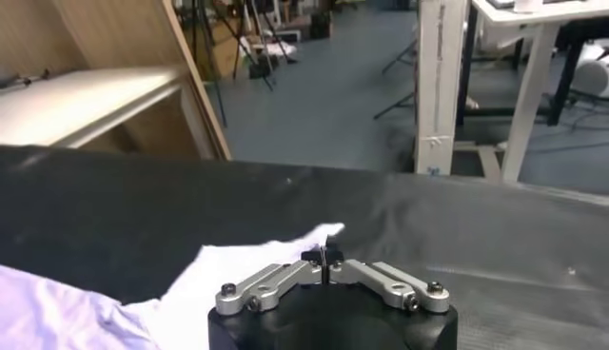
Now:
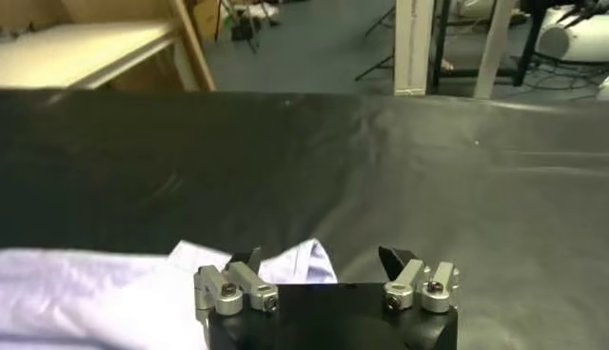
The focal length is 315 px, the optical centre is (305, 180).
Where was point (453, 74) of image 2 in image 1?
[479, 113]
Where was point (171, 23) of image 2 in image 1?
[178, 69]
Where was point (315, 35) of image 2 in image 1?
[332, 72]
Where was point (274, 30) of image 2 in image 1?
[291, 68]
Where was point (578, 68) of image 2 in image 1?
out of view
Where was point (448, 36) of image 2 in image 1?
[472, 73]
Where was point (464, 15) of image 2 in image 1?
[486, 51]
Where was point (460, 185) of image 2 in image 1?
out of view
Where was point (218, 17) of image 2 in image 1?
[237, 56]
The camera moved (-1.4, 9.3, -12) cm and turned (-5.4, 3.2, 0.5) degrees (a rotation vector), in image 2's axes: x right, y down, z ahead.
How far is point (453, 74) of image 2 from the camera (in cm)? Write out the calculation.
Match in image 1: (479, 113)
Lens distortion: small
With the camera's turn undone = (479, 113) rotated by (5.4, -3.2, -0.5) degrees = (460, 82)
Parallax in y = 82 - 74 = 8 px, too small to triangulate
Estimated depth: about 207.1 cm
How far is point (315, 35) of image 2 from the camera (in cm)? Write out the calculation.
Match in image 1: (332, 72)
Lens distortion: small
With the camera's turn undone = (332, 72) rotated by (5.4, -3.2, -0.5) degrees = (314, 38)
Parallax in y = 38 - 35 = 3 px, too small to triangulate
Estimated depth: about 333.8 cm
